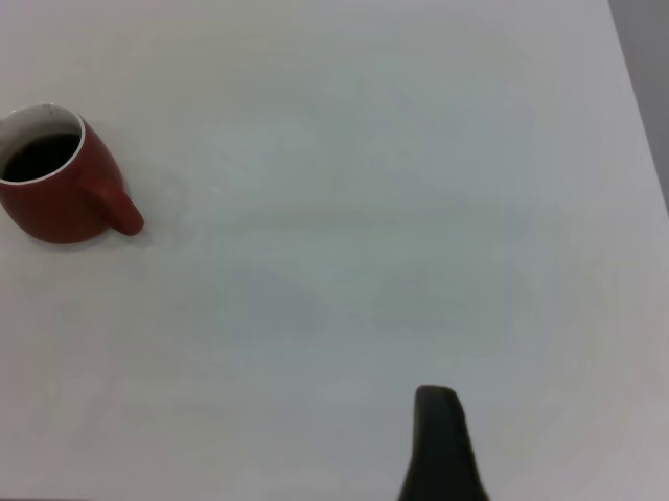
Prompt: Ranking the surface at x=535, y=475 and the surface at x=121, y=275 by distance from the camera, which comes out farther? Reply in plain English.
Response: Comparing the surface at x=121, y=275 and the surface at x=535, y=475, the more distant object is the surface at x=121, y=275.

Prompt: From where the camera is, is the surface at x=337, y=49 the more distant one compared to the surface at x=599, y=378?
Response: Yes

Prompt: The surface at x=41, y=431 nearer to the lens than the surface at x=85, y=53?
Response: Yes

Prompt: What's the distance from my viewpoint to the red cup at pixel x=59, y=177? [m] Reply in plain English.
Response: Relative to the camera, the red cup at pixel x=59, y=177 sits at a depth of 0.492 m.

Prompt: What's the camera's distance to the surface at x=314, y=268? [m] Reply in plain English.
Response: The surface at x=314, y=268 appears at a camera distance of 0.545 m.

